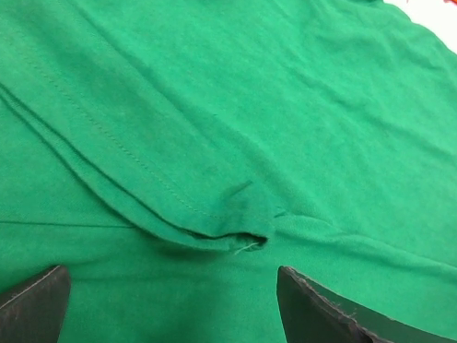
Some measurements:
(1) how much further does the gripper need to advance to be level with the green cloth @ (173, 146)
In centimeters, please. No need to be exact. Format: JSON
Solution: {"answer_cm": 7}
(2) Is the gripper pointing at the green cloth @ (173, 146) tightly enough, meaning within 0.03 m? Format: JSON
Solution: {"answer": true}
